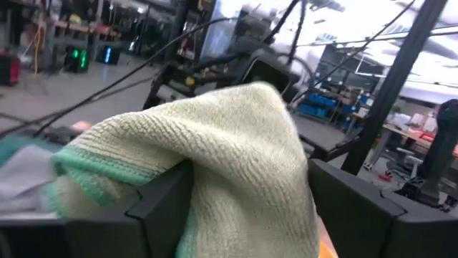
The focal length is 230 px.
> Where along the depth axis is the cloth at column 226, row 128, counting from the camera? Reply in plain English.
10.0 cm.
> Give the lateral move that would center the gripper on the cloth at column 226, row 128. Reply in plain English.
Estimate: 1.2 cm to the left.
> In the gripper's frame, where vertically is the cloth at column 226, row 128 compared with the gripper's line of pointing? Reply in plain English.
Should be 2.2 cm up.
